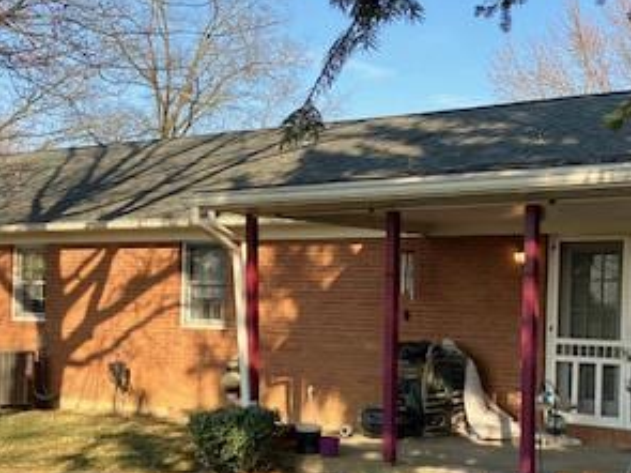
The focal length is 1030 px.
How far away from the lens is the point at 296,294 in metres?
13.5

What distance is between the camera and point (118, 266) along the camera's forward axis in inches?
610

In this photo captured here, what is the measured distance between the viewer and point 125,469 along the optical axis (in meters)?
9.94

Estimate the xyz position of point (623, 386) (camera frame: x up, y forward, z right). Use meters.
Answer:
(-1.57, 10.54, 3.25)

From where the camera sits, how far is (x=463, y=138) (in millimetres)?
10674

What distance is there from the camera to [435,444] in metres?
10.8

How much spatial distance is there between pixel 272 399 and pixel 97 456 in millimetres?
3200

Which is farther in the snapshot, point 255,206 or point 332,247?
point 332,247

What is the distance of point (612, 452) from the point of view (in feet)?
32.8

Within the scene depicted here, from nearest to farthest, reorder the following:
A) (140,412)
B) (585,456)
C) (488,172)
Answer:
1. (488,172)
2. (585,456)
3. (140,412)

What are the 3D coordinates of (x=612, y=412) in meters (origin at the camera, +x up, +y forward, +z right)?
(-1.87, 10.69, 3.19)

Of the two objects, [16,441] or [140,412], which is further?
[140,412]

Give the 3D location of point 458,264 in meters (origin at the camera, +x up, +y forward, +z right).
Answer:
(-0.33, 12.08, 1.70)

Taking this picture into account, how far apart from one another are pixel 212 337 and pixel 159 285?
1.29m

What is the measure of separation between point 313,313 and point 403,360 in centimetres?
195

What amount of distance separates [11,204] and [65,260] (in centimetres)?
211

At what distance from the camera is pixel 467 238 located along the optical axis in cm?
1201

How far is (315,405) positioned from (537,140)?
17.2 feet

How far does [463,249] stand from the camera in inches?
474

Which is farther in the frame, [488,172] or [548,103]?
[548,103]

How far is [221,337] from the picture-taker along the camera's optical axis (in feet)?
46.0

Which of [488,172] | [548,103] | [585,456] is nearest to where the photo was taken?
[488,172]

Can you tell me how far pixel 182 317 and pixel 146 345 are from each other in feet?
2.78
